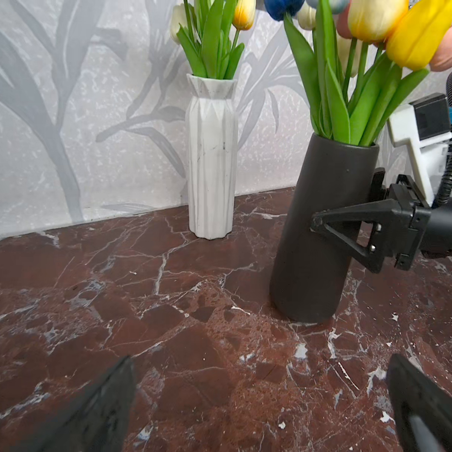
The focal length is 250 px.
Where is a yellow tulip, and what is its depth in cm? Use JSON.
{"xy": [417, 36], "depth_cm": 18.5}
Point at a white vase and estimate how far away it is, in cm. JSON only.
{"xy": [211, 118], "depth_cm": 35.9}
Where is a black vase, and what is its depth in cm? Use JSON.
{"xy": [311, 266], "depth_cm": 28.6}
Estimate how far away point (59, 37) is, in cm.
36.6
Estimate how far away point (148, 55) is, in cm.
43.2
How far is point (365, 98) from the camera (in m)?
0.231
